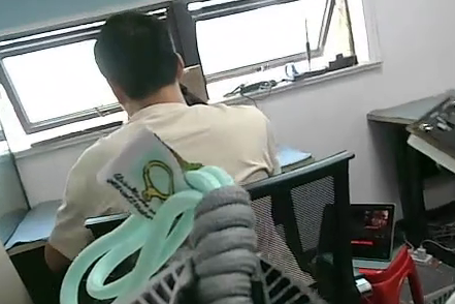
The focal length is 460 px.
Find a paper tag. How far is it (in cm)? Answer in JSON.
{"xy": [147, 173], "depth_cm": 15.5}
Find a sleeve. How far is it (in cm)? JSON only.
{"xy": [68, 238], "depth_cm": 105.4}
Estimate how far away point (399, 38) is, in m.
2.392
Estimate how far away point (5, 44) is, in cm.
203.1
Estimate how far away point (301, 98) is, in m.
2.359
